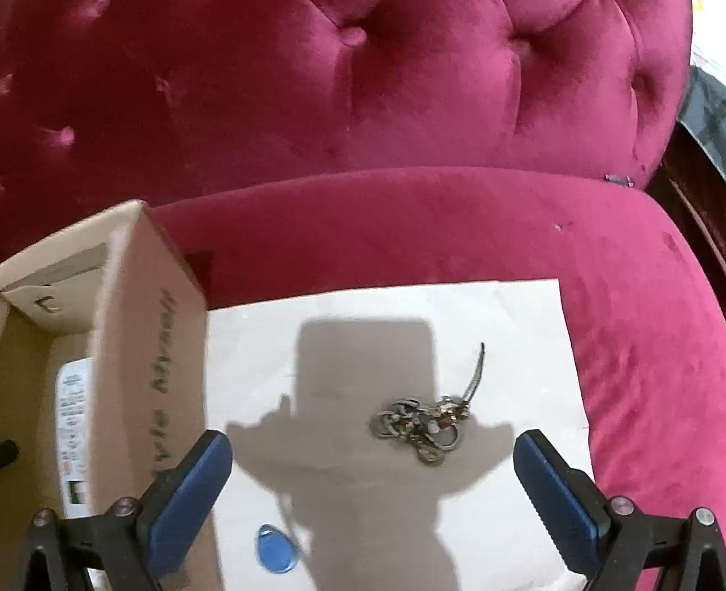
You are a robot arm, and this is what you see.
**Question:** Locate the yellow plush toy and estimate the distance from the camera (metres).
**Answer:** Not in view.

**Question:** The spot at pixel <295, 123> — depth? Give it in metres.
**Answer:** 0.320

**Question:** Is the gap between the camera and the spot at pixel <329, 220> smaller than 0.2 metres? Yes or no?
**Answer:** No.

